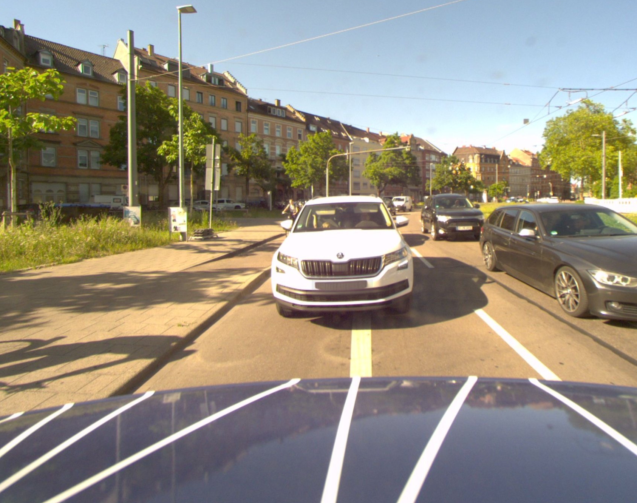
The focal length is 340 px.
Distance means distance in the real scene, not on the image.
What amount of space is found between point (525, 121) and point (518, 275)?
16.7 m

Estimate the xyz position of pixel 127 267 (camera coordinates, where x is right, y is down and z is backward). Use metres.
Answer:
(-4.49, 0.31, -9.03)

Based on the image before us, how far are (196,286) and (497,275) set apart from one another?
588cm

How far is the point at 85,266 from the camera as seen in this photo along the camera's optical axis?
909cm

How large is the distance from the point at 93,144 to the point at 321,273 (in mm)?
47485

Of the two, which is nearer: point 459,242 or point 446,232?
point 446,232

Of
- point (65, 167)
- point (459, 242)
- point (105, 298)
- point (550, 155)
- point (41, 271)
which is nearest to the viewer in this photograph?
point (105, 298)

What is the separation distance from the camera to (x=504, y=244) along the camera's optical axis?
234 inches

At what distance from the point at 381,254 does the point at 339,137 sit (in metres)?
71.0

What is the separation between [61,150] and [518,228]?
47.8 metres

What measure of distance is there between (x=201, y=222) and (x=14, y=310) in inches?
545

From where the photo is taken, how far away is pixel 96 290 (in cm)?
693

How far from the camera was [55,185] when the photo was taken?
40544mm

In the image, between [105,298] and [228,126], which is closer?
[105,298]

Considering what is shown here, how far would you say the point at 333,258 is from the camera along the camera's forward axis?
13.9 ft

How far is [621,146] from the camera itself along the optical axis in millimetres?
46533

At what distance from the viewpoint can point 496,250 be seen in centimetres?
616

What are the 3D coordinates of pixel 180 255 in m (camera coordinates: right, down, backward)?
(-3.92, 0.06, -10.72)

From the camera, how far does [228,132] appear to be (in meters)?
53.4

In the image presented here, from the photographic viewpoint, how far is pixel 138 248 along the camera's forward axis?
1118cm

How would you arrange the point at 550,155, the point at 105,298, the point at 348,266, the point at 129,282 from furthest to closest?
the point at 550,155 → the point at 129,282 → the point at 105,298 → the point at 348,266

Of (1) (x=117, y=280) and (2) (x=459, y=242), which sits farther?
(2) (x=459, y=242)

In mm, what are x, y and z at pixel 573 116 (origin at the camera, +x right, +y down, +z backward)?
(41109, -21329, -48361)
